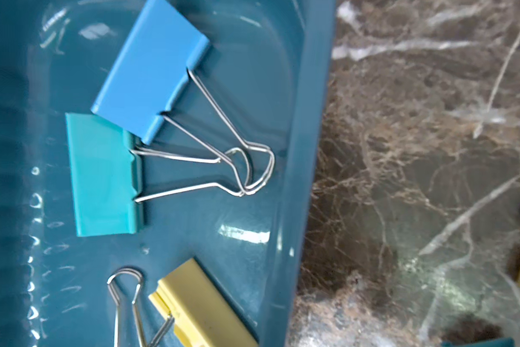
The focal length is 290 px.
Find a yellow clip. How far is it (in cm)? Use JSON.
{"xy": [210, 330], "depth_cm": 12.5}
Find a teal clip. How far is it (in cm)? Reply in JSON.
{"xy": [105, 168], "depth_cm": 13.0}
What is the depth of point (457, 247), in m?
0.116
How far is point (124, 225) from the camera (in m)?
0.135
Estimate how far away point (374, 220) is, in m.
0.122
